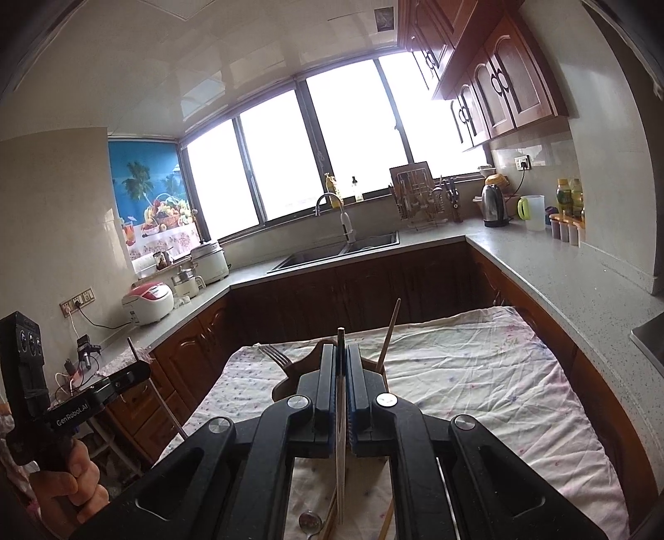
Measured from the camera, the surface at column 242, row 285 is 1.52 metres away.
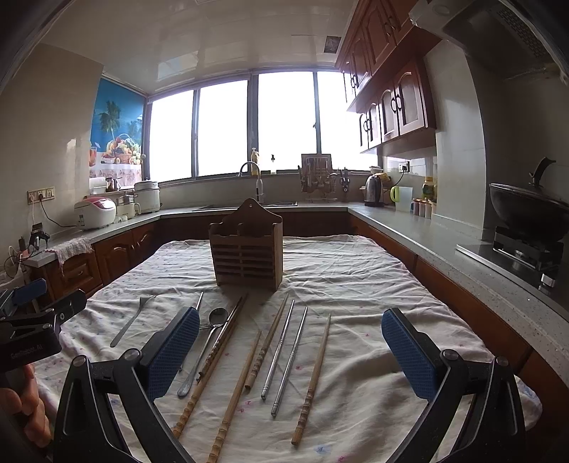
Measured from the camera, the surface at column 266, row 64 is 1.74 metres away.
